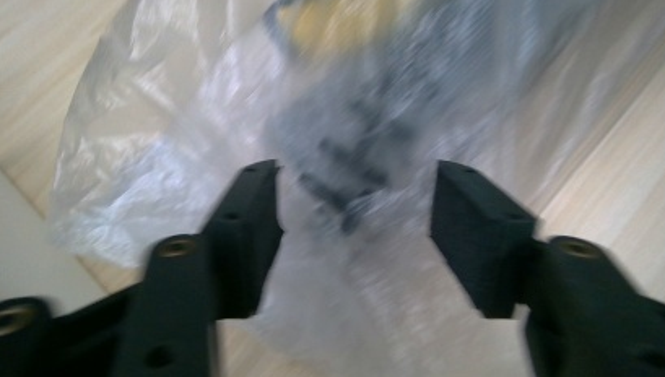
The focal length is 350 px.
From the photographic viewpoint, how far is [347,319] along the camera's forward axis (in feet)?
0.548

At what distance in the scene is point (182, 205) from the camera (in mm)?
165

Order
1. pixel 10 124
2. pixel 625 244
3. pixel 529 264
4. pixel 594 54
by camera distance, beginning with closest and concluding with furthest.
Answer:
pixel 529 264 → pixel 625 244 → pixel 594 54 → pixel 10 124

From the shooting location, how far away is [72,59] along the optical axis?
23.7cm

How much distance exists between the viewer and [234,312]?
79 millimetres

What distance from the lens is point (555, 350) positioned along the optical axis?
6.2cm

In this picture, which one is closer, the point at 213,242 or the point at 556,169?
the point at 213,242

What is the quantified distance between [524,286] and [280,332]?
0.123 m

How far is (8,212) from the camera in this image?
0.660ft

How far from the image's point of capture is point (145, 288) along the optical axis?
0.062 metres

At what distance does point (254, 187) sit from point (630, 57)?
229 millimetres

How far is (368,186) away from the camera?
0.162 meters

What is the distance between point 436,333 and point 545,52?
159 millimetres

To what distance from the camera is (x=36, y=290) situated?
0.588 ft

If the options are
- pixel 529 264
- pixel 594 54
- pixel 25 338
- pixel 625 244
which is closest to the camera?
pixel 25 338

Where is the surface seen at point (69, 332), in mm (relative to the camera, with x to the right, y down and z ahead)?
(-46, 25, 60)

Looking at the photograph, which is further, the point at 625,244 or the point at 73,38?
the point at 73,38

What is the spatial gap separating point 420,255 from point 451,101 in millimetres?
76

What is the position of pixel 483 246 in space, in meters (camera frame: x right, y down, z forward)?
(0.033, 0.012, 0.076)

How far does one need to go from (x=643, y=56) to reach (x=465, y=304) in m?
0.174

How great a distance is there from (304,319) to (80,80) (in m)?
0.205

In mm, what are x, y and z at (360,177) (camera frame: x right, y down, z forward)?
(13, -5, 162)
